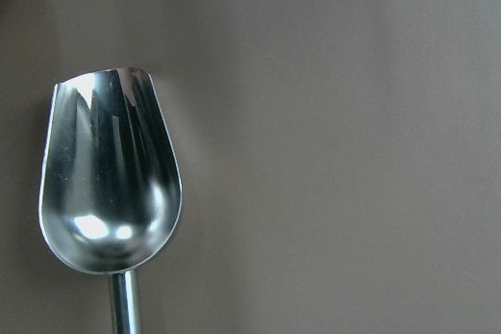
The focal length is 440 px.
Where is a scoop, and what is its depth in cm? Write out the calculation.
Location: (109, 175)
Endpoints: (40, 221), (172, 234)
Apparent size = sqrt((172 - 40)**2 + (234 - 221)**2) = 133 px
Actual size ~ 8.8 cm
Depth = focal length * actual size / apparent size = 440 * 8.8 / 133 = 29.1 cm
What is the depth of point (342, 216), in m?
0.344
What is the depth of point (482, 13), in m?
0.340
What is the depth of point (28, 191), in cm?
33.8
